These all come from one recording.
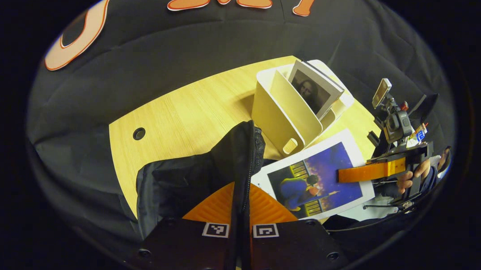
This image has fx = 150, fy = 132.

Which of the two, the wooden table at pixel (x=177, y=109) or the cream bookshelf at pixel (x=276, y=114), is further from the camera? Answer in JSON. {"answer": "wooden table"}
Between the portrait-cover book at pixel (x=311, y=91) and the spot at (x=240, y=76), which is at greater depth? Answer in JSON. {"answer": "spot at (x=240, y=76)"}
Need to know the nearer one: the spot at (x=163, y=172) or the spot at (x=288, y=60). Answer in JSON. {"answer": "spot at (x=163, y=172)"}
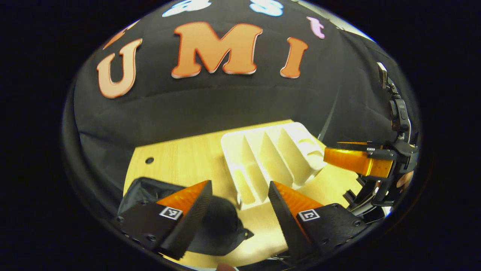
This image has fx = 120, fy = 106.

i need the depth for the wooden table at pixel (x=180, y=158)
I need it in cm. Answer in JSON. {"answer_cm": 53.5}
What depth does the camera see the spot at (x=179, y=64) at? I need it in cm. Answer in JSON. {"answer_cm": 35.6}
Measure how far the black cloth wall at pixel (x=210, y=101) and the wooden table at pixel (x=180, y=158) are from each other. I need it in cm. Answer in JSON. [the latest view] {"answer_cm": 34.8}
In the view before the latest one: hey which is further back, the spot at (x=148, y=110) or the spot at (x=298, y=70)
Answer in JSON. {"answer": "spot at (x=148, y=110)"}
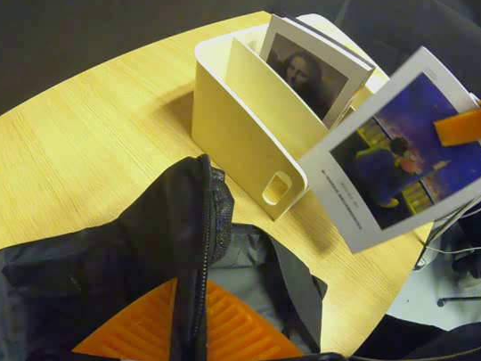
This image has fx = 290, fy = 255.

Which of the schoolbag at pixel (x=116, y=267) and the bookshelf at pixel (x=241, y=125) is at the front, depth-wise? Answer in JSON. {"answer": "schoolbag"}
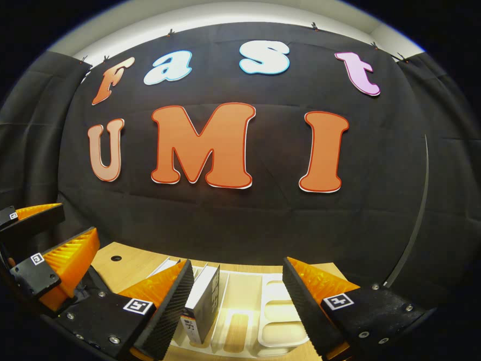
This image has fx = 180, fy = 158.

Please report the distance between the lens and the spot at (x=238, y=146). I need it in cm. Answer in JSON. {"answer_cm": 52.4}
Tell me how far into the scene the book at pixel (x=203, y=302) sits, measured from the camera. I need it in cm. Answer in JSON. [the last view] {"answer_cm": 22.8}
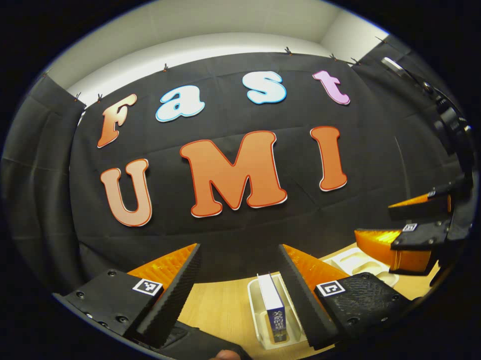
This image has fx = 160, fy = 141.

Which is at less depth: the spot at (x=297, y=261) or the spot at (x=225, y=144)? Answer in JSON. {"answer": "spot at (x=297, y=261)"}
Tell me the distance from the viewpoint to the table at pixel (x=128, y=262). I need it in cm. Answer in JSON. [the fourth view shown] {"answer_cm": 56.6}
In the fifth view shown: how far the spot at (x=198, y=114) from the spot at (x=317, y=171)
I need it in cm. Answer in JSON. {"answer_cm": 57.5}
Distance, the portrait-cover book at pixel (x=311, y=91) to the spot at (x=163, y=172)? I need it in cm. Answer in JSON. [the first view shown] {"answer_cm": 47.5}
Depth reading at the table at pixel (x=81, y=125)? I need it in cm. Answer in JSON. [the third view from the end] {"answer_cm": 45.1}
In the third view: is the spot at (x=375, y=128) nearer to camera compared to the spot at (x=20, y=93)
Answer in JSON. {"answer": true}
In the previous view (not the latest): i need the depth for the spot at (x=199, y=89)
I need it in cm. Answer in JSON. {"answer_cm": 51.3}
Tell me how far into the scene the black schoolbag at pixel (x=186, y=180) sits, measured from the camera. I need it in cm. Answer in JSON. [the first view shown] {"answer_cm": 32.9}
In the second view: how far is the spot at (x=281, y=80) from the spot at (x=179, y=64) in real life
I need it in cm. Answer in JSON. {"answer_cm": 53.3}
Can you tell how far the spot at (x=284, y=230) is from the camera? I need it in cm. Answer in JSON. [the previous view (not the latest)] {"answer_cm": 58.3}
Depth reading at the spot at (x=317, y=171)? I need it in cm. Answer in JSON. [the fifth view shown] {"answer_cm": 62.6}
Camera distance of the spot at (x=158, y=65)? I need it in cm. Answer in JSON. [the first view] {"answer_cm": 37.4}
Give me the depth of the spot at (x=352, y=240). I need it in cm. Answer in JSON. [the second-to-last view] {"answer_cm": 56.1}
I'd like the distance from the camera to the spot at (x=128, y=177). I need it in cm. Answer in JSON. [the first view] {"answer_cm": 35.0}
